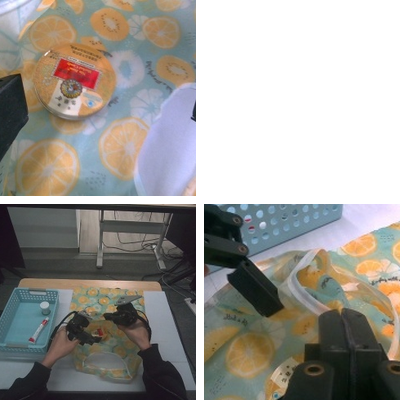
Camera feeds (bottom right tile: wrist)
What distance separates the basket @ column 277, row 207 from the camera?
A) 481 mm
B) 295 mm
B

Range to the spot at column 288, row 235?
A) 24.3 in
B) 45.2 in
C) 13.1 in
C

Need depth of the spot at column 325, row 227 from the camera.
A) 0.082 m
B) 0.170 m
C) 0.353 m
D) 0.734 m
C

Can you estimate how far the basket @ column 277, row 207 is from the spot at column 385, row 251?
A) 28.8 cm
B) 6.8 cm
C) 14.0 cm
C

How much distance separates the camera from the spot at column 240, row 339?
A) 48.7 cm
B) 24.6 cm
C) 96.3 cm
B

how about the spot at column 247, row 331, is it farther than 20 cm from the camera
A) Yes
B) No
A

